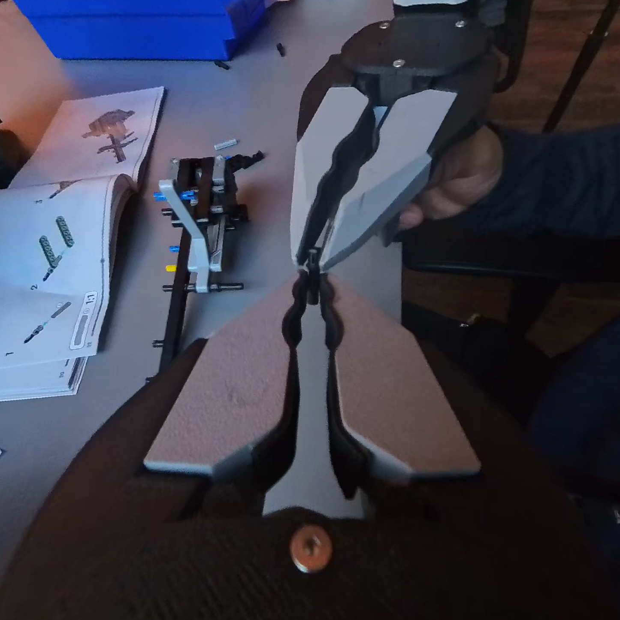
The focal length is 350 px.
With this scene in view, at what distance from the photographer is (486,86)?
15.3 centimetres

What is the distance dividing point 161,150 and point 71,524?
0.382m

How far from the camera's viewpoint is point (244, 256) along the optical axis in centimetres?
27.4

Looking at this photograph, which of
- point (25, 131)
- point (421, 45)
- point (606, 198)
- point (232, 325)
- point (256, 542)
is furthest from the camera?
point (25, 131)

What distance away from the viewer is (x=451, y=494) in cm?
6.0

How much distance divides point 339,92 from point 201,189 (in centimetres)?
10.7

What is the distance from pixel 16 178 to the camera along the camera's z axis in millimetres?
341

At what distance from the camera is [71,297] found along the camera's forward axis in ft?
0.848

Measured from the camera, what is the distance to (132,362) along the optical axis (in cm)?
23.2

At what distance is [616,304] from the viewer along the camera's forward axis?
1051mm

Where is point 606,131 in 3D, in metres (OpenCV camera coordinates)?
(0.227, -0.137, 0.261)

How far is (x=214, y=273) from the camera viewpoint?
0.267 m

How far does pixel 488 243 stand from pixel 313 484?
0.984ft

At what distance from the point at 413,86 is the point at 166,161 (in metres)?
0.270

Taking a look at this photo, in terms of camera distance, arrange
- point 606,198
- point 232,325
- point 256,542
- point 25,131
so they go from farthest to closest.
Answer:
1. point 25,131
2. point 606,198
3. point 232,325
4. point 256,542

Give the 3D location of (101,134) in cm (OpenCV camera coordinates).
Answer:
(-23.0, -19.2, 38.3)

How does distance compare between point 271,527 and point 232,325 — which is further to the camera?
point 232,325

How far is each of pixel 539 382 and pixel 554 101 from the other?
1.925 meters

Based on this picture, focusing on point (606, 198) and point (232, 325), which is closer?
point (232, 325)

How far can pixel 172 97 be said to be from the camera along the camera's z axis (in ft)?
1.373

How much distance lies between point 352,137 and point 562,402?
230 millimetres

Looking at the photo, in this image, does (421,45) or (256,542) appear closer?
(256,542)

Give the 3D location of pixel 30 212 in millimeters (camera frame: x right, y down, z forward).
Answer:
(-225, -79, 281)
